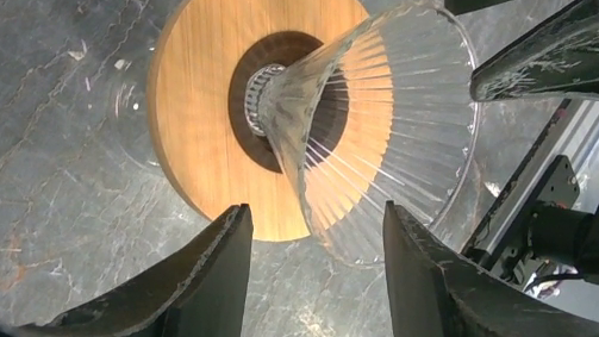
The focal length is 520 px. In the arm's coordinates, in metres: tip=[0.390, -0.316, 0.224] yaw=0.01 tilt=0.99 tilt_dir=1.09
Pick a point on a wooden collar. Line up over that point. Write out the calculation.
Wooden collar: pixel (197, 119)
Where the gripper would land: (218, 191)
Gap right in the image ≈ -0.009 m
Gap up in the image ≈ 0.028 m
Image right, in the arm's axes = (cos(yaw), sin(yaw)) = (cos(0.01), sin(0.01)) = (1.000, 0.010)
Image up, in the arm's axes = (-sin(yaw), cos(yaw)) = (-0.010, 1.000)
Move = gap right × image right + gap up × image up = -0.009 × (1.000, 0.010) + 0.028 × (-0.010, 1.000) = (-0.009, 0.028) m
Target = tip + move = (0.390, -0.316) + (-0.009, 0.028) = (0.381, -0.288) m
Distance to move = √((-0.009)² + 0.028²) = 0.029 m
Lined up before the move (within 0.02 m)? 0.029 ≥ 0.02, so no
